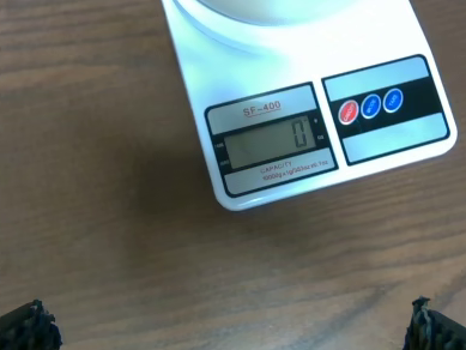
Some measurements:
Q1. Along the line the hand is pointing, how far ahead of the fingertips does the scale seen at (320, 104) lie? Roughly is fine.
A1. Close to 16 centimeters.

Q2. Along the line the hand is pointing, how far ahead of the fingertips does the grey display lie? Roughly is fine.
A2. Close to 15 centimeters.

Q3. is the grey display on the gripper's right side
A3. yes

Q4. Need to align with the scale: what's my horizontal and vertical correction? Roughly is fine.
A4. Go 5 centimeters to the right and 2 centimeters up.

